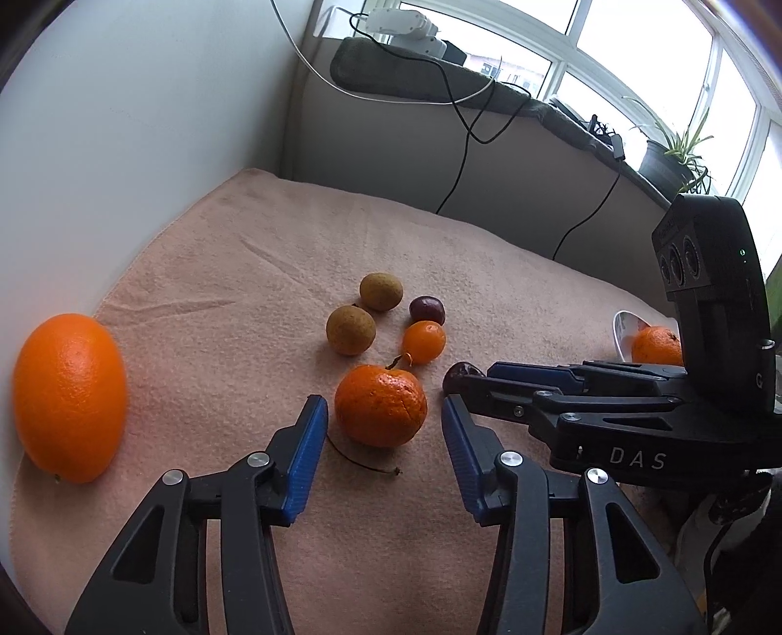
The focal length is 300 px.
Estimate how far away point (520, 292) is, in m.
0.26
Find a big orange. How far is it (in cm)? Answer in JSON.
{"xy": [379, 404], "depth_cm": 11.4}
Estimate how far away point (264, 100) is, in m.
0.27
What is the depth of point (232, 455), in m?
0.11
